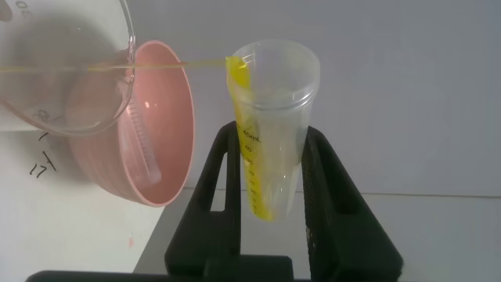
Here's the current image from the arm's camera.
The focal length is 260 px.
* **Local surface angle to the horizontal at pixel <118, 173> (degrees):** 77
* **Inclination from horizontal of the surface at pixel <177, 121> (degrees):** 67
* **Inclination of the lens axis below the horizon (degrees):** 7
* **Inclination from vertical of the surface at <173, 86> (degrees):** 29
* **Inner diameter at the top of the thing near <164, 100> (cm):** 13.5
